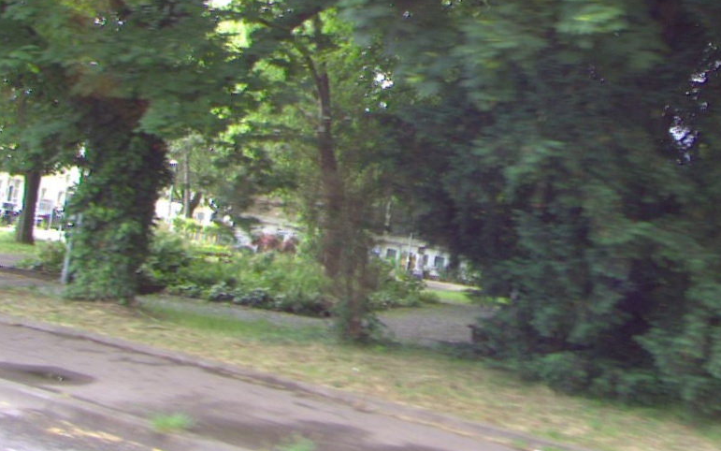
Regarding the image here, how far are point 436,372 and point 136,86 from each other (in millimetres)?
5486

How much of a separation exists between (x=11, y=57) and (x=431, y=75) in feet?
17.9

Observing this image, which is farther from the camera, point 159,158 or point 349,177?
point 159,158

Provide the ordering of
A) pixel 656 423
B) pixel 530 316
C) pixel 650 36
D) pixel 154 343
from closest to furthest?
pixel 650 36 → pixel 656 423 → pixel 154 343 → pixel 530 316

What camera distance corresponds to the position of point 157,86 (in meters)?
10.1

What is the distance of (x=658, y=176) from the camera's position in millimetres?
7186

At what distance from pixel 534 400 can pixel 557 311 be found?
0.86 meters

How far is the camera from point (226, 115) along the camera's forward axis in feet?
33.5

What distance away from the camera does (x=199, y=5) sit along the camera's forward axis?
10970mm

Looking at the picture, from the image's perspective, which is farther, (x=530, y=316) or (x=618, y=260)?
(x=530, y=316)

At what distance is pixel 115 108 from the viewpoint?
484 inches

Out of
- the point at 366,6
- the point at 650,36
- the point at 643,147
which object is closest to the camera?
the point at 650,36

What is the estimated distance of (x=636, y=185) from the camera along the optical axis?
8.04 metres

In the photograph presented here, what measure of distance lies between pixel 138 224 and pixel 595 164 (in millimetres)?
6935

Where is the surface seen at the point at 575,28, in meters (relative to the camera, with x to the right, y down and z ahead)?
(1.30, -1.14, 5.49)

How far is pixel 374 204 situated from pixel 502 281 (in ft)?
5.82

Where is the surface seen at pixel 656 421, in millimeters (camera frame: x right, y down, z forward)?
(2718, 1722, 8259)

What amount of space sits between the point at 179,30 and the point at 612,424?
685cm

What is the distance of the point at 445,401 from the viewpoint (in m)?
8.18

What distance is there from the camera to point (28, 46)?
10476 millimetres

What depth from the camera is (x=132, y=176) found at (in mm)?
12255

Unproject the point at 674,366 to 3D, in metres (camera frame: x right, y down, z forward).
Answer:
(2.68, 1.15, 7.68)

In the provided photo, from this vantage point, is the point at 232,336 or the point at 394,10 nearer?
the point at 394,10
